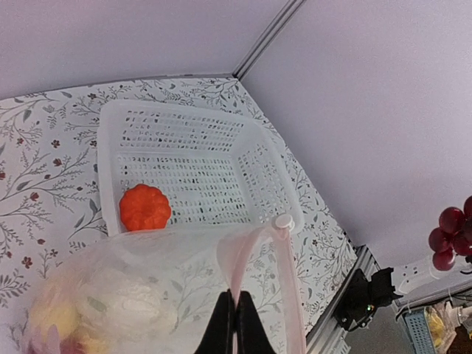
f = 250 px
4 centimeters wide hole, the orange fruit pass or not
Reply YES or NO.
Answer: NO
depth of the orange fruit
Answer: About 34.7 centimeters
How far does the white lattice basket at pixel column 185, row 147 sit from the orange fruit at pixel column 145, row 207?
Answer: About 19.3 centimeters
